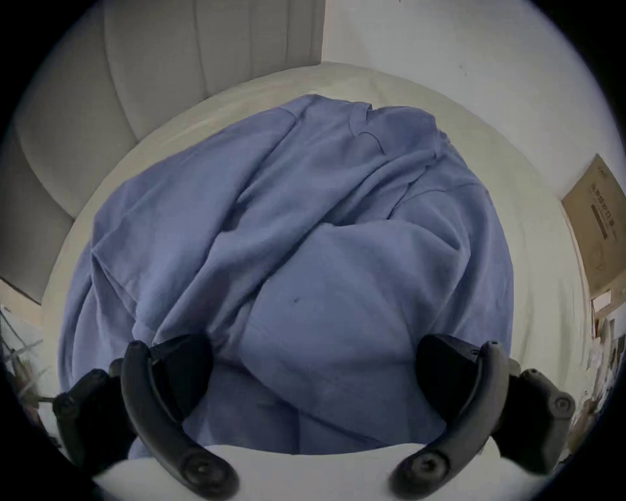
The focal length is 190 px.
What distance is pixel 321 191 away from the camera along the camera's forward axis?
10.0cm

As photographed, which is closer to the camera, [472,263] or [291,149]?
[472,263]

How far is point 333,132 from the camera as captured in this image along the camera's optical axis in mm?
129

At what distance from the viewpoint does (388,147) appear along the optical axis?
0.404ft

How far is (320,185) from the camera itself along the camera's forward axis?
0.336 feet

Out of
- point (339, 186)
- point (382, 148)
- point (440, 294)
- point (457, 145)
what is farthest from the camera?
point (457, 145)

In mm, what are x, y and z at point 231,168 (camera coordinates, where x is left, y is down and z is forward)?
(54, -55, 108)

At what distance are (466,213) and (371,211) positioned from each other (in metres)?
0.075

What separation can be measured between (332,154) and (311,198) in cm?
4.6

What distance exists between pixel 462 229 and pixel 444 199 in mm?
25

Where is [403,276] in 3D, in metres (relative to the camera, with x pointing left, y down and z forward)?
(-0.041, 0.011, 0.078)

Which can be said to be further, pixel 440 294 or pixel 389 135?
pixel 389 135

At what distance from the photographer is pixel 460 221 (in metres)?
0.096

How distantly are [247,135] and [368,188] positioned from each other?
10.5cm

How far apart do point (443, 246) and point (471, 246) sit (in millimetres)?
40

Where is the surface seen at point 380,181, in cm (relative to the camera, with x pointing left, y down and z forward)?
(-4.4, -4.6, 11.1)

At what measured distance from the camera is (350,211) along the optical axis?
0.103 meters

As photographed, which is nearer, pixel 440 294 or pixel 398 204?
pixel 440 294

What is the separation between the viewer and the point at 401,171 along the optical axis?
115 mm

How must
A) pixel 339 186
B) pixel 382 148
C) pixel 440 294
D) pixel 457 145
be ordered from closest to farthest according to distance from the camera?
1. pixel 440 294
2. pixel 339 186
3. pixel 382 148
4. pixel 457 145

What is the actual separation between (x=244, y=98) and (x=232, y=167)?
209mm

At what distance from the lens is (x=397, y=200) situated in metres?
0.107

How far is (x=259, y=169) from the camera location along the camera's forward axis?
0.114m
